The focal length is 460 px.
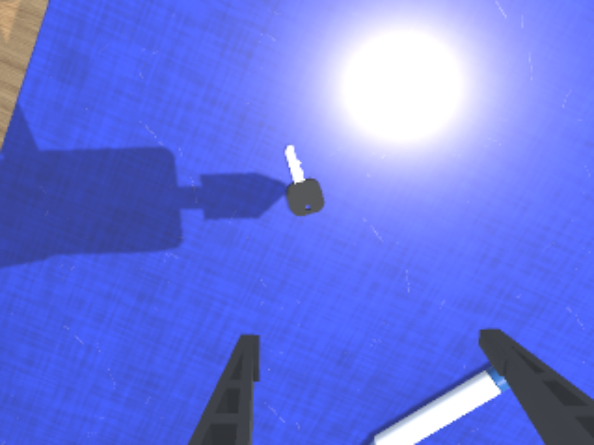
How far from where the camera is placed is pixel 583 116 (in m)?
0.301

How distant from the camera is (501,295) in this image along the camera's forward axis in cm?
34.4

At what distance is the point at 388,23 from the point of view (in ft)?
0.887

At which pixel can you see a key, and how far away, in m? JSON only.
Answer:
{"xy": [302, 188], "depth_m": 0.302}

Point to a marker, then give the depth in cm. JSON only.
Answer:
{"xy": [434, 416], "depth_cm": 36.0}

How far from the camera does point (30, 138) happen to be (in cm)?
28.0

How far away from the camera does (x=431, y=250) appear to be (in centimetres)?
32.8

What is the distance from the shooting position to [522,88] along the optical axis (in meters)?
0.291

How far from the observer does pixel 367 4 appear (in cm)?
26.5
